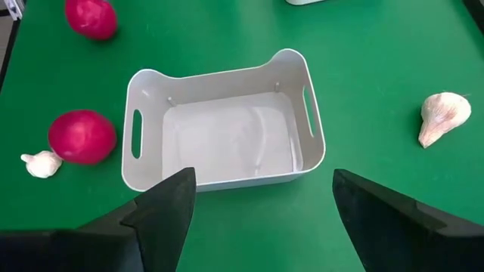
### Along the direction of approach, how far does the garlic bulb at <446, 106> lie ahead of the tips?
17.0 cm

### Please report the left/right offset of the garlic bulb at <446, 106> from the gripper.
right by 21.6 cm

